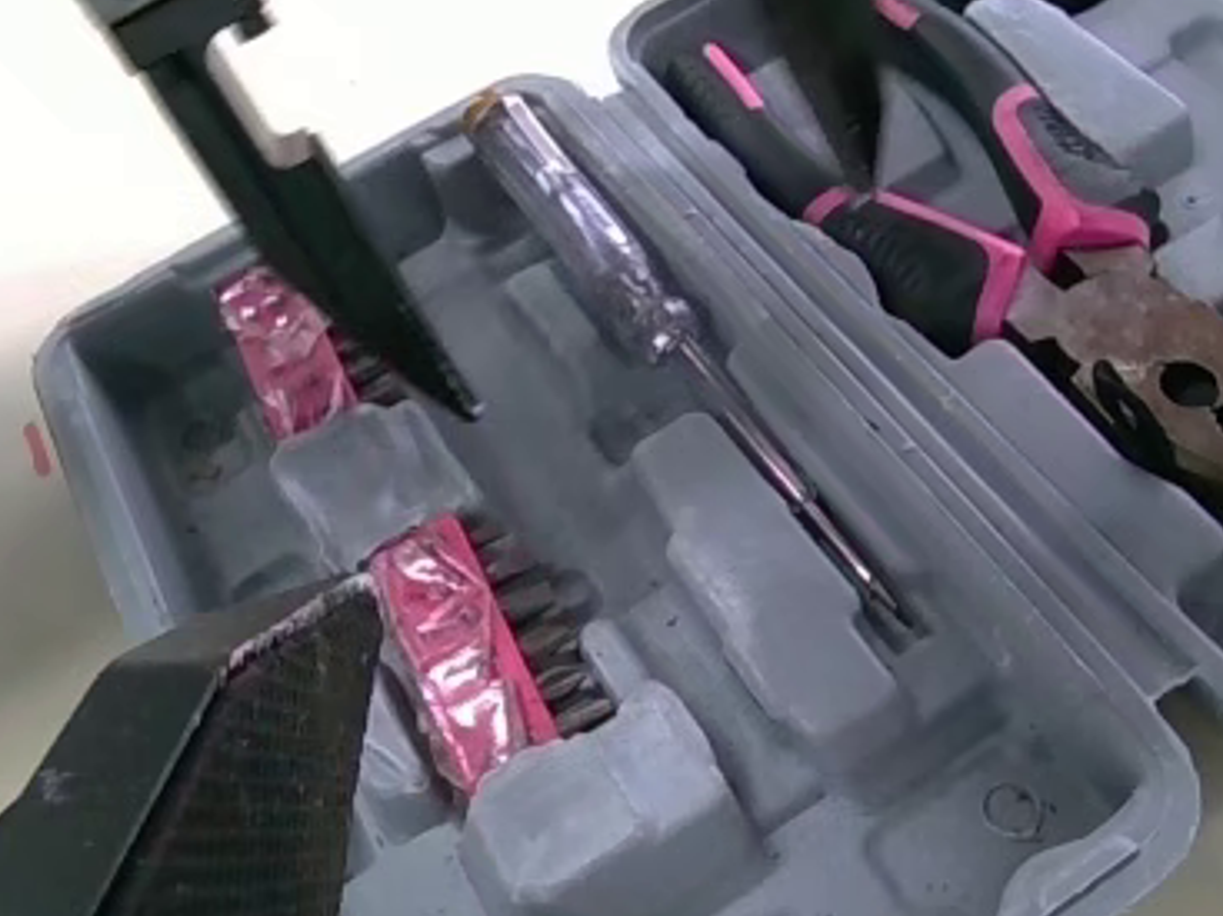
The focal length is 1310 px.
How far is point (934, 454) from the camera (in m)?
0.200
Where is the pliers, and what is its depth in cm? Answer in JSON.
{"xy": [1158, 371], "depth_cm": 20.0}
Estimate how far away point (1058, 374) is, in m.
0.212
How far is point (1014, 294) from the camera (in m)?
0.215
